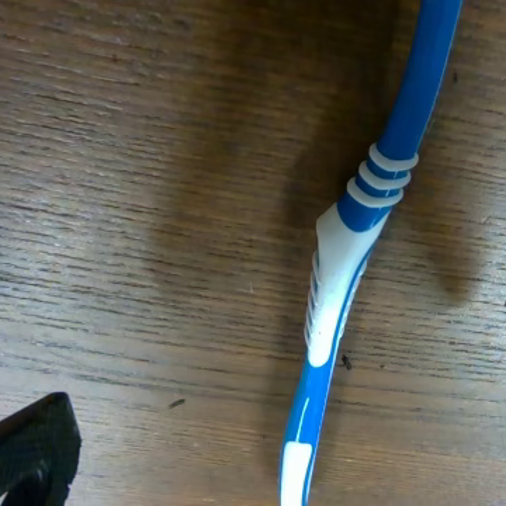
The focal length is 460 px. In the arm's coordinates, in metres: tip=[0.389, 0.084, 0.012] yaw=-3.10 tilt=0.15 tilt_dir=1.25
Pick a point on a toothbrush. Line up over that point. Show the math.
Toothbrush: pixel (350, 222)
Going straight down, the gripper lands at: (300, 370)
Gap right in the picture ≈ 0.008 m
Gap up in the picture ≈ 0.042 m
Picture right, in the arm's axes = (cos(yaw), sin(yaw)) = (cos(-3.10), sin(-3.10)) = (-0.999, -0.042)
Picture up, in the arm's axes = (-sin(yaw), cos(yaw)) = (0.042, -0.999)
Move = gap right × picture right + gap up × picture up = 0.008 × (-0.999, -0.042) + 0.042 × (0.042, -0.999) = (-0.006, -0.042) m
New position = tip + move = (0.389, 0.084) + (-0.006, -0.042) = (0.383, 0.042) m
Length of the move = √((-0.006)² + (-0.042)²) = 0.042 m
Lined up already (within 0.02 m)? 0.042 ≥ 0.02, so no
